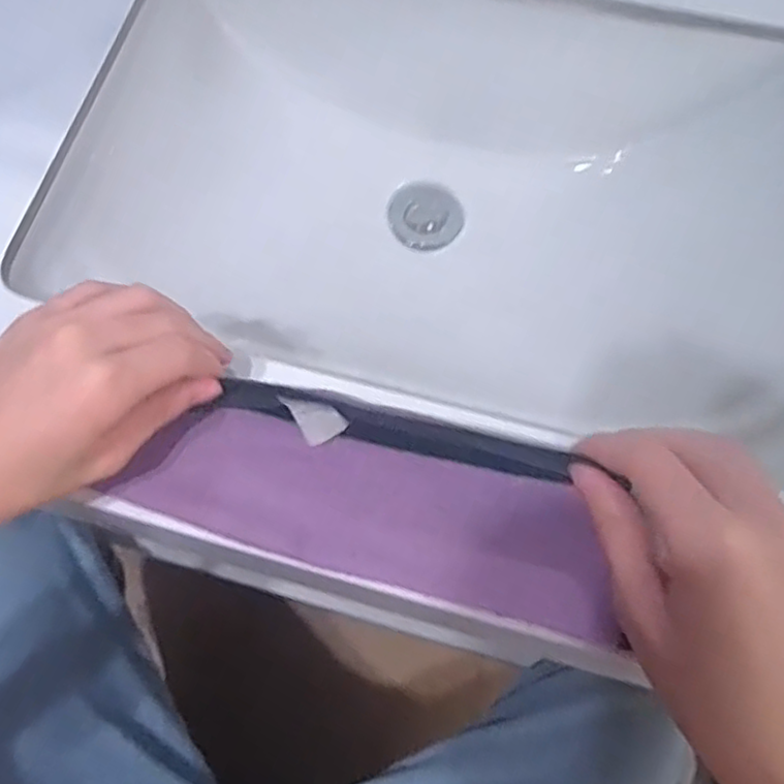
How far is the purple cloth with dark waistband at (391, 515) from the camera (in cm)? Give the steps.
Endpoints: (97, 489), (615, 618)
True size ≈ 24.7 cm
Size in pixels = √((615 - 97)² + (618 - 489)²) = 534 px
Focal length ≈ 690 px
Depth = focal length × true size / size in pixels = 690 × 24.7 / 534 = 31.9 cm
